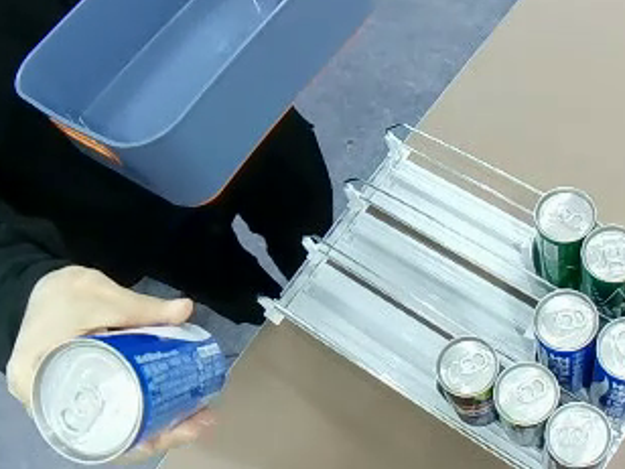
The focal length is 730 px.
Quick check: is the blue can located at (x=565, y=313) too wide for fingers that open to 2 cm? (yes/no)
yes

As the image shows it, is the blue can located at (x=565, y=313) left or right of the rack located at (x=425, y=258)?
right

